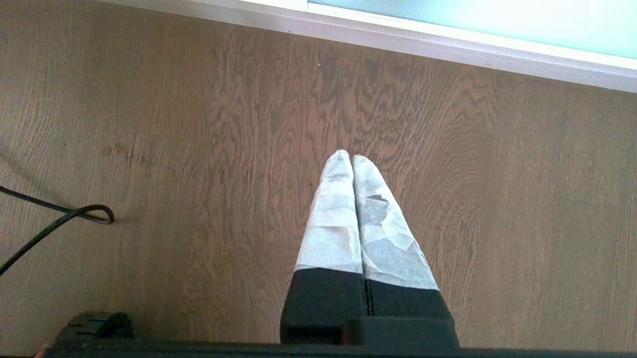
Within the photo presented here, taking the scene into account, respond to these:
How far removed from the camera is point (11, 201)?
552 mm

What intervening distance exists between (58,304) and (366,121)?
25.19 inches

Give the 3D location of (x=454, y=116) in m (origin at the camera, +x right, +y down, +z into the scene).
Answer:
(0.244, -0.116, 0.581)

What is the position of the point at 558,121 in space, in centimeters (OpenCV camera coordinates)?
(44.6, -11.0, 59.0)

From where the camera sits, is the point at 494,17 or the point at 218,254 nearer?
the point at 494,17

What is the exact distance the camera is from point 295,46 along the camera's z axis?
0.57 meters

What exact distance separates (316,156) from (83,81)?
0.43m

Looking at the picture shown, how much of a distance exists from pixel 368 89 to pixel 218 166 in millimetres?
303

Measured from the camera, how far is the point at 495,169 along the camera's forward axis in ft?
1.93

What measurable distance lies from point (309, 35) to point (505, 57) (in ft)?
1.12

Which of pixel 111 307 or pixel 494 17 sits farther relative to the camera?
pixel 111 307

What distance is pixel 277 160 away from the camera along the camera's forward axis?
1.872 feet

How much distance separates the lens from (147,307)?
56.5 cm

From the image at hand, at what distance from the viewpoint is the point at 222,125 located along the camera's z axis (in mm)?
566

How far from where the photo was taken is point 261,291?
0.57 metres

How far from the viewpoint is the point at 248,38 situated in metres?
0.57
